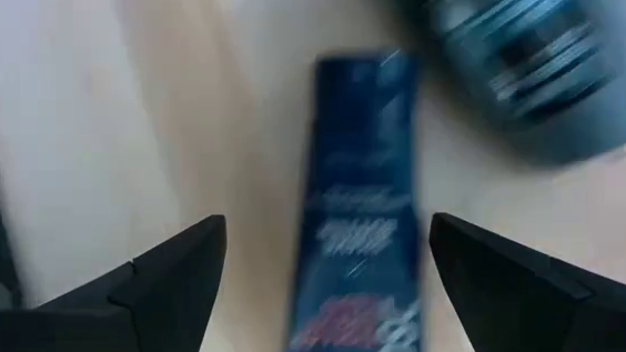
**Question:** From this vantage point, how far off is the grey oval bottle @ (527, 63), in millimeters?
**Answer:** 85 mm

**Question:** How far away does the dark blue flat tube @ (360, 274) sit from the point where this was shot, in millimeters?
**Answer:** 101 mm

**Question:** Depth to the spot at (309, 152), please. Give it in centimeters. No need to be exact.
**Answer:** 10 cm

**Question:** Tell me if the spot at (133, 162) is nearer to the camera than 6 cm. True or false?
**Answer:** False

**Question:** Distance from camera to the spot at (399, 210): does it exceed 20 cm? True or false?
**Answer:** False

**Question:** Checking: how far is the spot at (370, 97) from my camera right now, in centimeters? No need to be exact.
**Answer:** 9 cm

